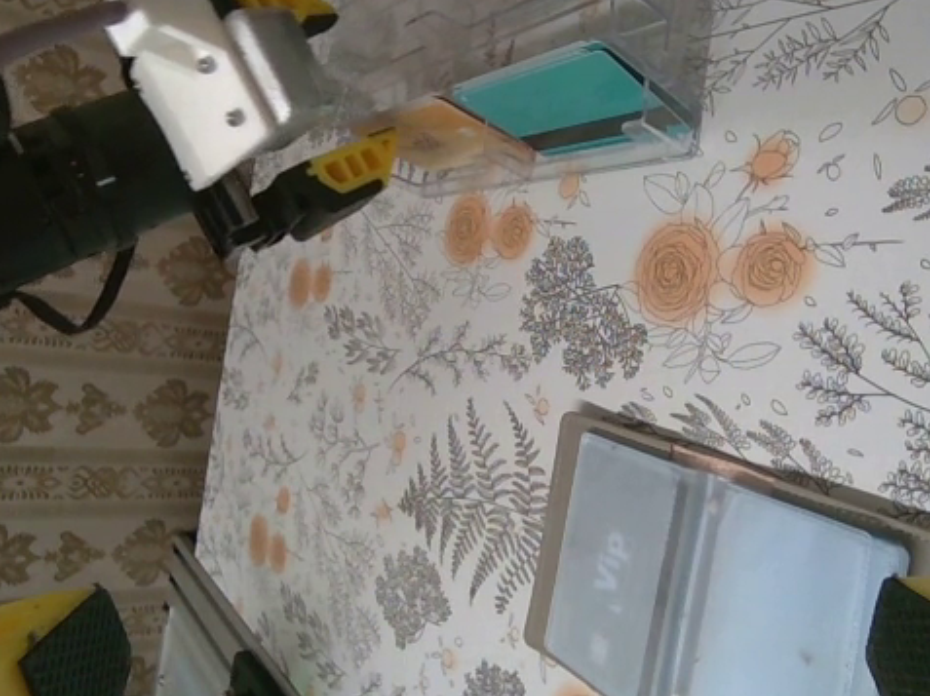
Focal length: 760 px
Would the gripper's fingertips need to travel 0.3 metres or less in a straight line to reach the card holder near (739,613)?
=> yes
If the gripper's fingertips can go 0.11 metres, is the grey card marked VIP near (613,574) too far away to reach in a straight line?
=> yes
